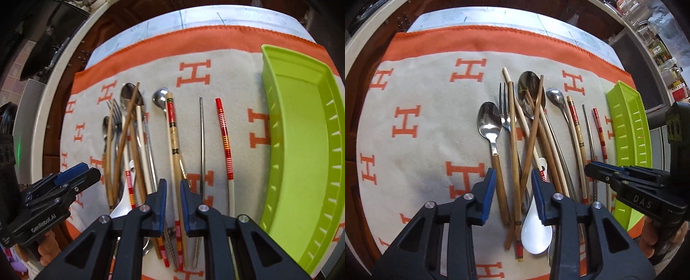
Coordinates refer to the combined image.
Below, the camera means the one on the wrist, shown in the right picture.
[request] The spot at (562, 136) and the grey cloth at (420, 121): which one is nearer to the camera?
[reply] The grey cloth at (420, 121)
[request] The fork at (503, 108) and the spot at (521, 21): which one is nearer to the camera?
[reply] The fork at (503, 108)
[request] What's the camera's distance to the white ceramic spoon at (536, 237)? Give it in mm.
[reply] Approx. 118 millimetres
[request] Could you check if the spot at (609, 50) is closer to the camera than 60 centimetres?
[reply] Yes
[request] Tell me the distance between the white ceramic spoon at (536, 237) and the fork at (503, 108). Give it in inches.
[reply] Approx. 6 inches
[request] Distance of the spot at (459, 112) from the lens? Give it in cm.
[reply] Approx. 15 centimetres
